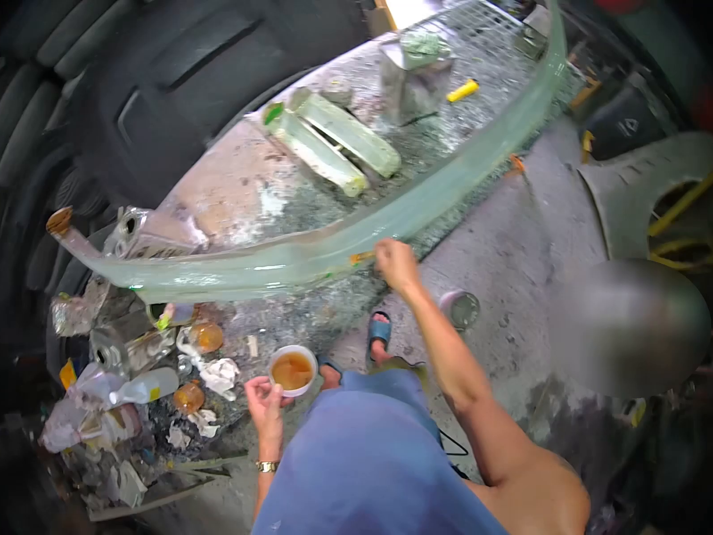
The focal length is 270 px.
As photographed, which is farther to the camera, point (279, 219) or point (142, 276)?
point (279, 219)

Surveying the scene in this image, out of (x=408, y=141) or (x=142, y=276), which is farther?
(x=408, y=141)

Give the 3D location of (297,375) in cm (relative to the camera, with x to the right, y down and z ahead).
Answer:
(-11.9, 22.0, 51.9)

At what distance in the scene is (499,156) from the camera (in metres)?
0.63

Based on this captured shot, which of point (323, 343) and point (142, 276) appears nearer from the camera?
point (142, 276)

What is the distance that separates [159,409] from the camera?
0.63 m

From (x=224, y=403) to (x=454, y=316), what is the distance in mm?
1003

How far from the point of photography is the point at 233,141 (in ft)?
2.34

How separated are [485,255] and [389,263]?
3.786 ft

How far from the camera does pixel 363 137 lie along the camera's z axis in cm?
59.8

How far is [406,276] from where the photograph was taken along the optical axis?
473 millimetres

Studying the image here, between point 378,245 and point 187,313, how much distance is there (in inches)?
20.28

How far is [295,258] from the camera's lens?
54.4 centimetres

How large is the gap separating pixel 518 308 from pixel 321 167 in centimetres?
138.5

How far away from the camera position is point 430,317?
1.419ft

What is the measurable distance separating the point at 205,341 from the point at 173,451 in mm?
452

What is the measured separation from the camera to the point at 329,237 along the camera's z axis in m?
0.57

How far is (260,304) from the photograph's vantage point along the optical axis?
2.195 ft

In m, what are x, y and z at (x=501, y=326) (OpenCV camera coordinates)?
(0.843, 0.337, 1.393)

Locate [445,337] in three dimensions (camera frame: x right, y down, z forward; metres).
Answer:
(0.143, 0.111, 0.411)

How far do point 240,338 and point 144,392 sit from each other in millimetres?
324
